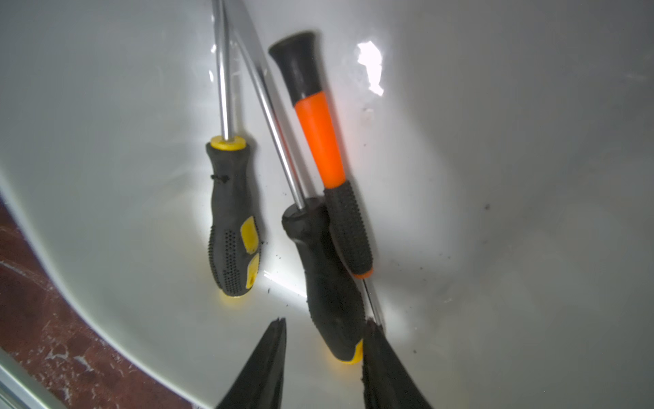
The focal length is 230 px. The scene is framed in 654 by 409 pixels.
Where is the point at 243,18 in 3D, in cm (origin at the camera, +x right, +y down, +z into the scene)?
(-2.9, -6.2, 8.4)

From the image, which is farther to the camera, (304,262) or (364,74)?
(304,262)

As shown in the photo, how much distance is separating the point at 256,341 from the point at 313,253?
0.060 meters

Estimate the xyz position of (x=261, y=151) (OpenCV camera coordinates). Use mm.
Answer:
(-28, -22, 108)

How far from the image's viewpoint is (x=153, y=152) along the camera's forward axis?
0.098 m

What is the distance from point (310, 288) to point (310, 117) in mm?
76

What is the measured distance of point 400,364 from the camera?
2.74 inches

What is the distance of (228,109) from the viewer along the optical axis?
0.317 feet

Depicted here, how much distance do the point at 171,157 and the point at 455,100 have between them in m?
0.120

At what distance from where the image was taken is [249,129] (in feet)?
0.340

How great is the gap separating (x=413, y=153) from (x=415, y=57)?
3.3cm

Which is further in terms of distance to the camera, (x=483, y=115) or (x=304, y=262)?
(x=304, y=262)

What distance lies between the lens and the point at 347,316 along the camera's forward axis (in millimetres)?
118

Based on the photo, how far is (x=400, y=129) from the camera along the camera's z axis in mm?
93

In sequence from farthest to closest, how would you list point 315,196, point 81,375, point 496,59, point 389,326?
point 81,375 > point 389,326 > point 315,196 > point 496,59

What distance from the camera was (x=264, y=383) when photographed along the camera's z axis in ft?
0.217

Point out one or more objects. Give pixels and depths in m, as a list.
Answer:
- storage box [106,106]: 0.080 m
- screwdriver [325,276]: 0.111 m

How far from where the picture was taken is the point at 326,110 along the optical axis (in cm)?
8.8
